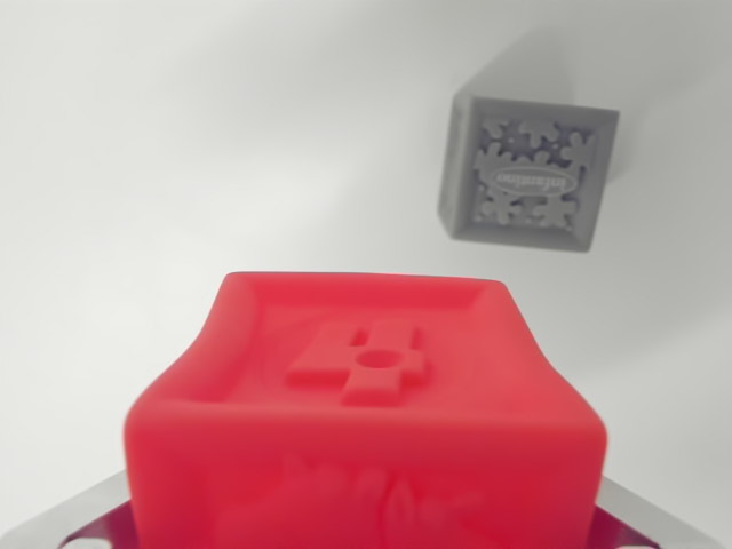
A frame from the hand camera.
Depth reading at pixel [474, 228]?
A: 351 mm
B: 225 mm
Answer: B
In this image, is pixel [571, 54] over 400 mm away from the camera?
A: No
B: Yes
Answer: A
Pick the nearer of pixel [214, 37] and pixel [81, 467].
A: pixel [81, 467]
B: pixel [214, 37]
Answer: B
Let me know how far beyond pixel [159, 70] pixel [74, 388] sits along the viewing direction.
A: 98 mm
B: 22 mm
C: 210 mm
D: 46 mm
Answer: D
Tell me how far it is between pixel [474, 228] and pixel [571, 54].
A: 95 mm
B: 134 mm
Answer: A
